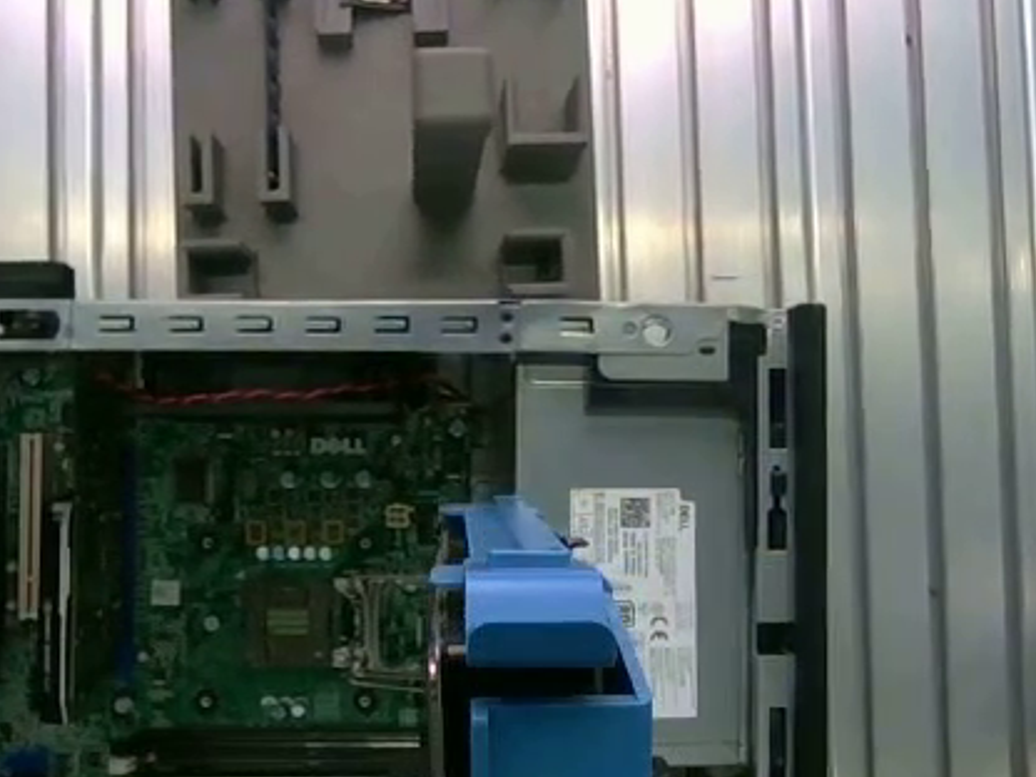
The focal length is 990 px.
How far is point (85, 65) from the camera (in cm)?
49.4
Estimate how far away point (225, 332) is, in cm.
31.6
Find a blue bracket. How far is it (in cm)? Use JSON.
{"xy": [559, 763], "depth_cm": 11.4}
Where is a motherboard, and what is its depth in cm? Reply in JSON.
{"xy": [195, 606], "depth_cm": 46.8}
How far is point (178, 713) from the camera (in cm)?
46.6
